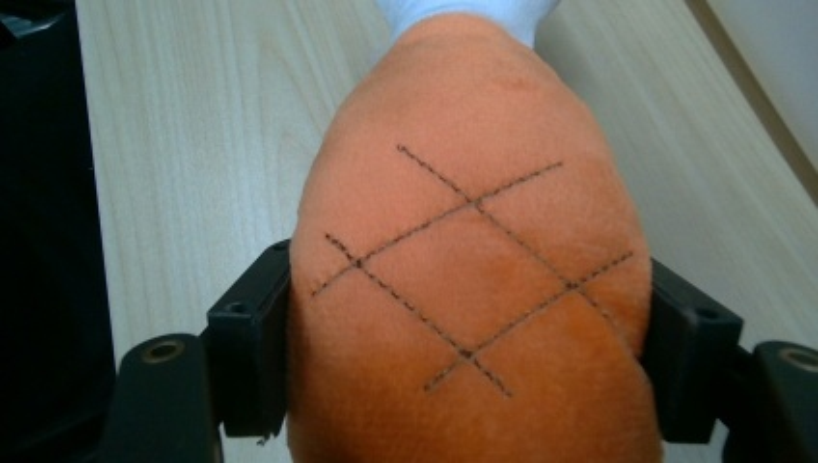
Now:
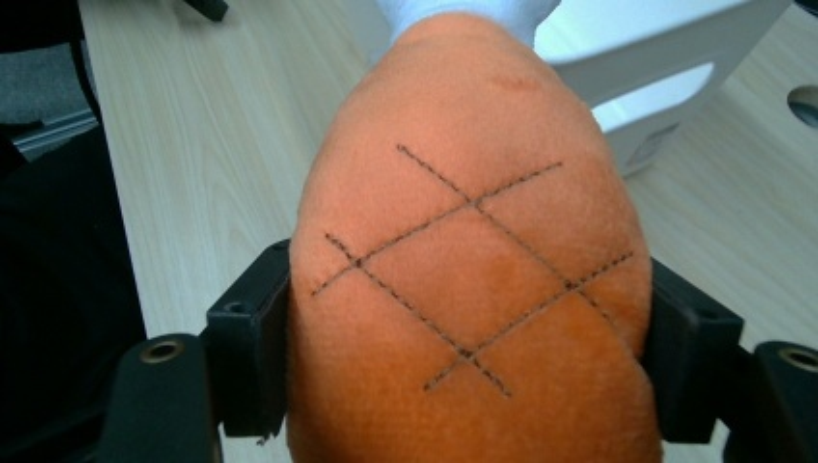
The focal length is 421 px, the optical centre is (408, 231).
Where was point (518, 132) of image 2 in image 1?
moved
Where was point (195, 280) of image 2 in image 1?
hidden
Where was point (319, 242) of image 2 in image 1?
moved
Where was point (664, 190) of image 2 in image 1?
out of view
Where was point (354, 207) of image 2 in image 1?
moved
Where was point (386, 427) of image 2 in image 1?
moved
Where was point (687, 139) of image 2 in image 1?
out of view
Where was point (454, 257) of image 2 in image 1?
moved
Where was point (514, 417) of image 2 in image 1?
moved
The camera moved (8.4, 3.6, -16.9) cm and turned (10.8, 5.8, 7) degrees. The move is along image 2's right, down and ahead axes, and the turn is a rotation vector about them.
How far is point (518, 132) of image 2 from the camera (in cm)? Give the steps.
Same point in image 1: it moved, so can't triangulate
Depth by eye ~ 7.0 cm
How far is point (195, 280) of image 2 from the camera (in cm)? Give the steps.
Same point in image 1: hidden, so can't triangulate
Depth by eye ~ 27.6 cm
